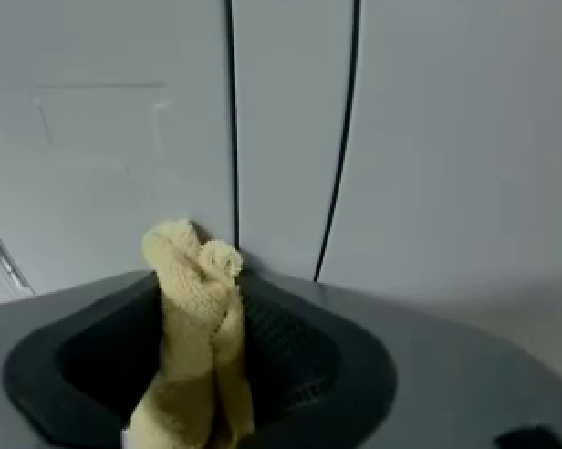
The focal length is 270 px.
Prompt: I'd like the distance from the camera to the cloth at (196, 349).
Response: 9.6 centimetres

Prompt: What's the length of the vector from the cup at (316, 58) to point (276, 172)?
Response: The camera can't see the cup from here.

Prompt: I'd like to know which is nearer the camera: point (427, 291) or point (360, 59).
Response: point (360, 59)

